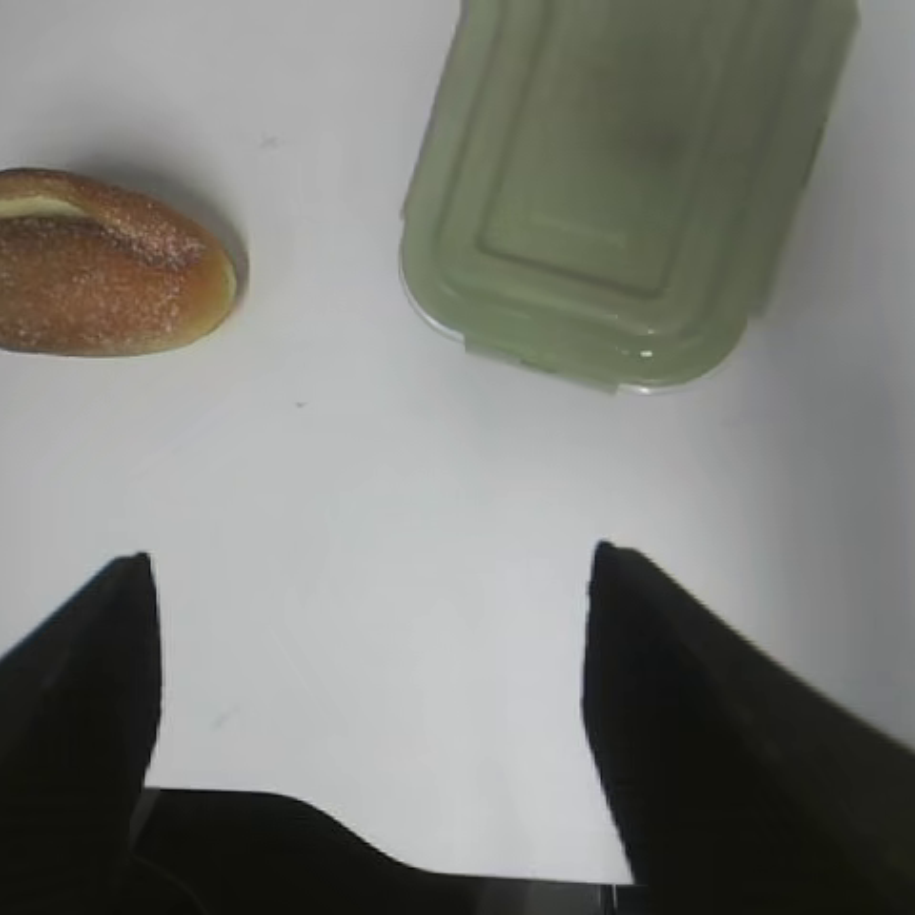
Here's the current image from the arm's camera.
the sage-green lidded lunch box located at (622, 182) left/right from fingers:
2.9 inches to the right
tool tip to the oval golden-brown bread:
8.6 inches
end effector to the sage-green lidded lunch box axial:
6.4 inches
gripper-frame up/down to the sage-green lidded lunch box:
1.0 inches up
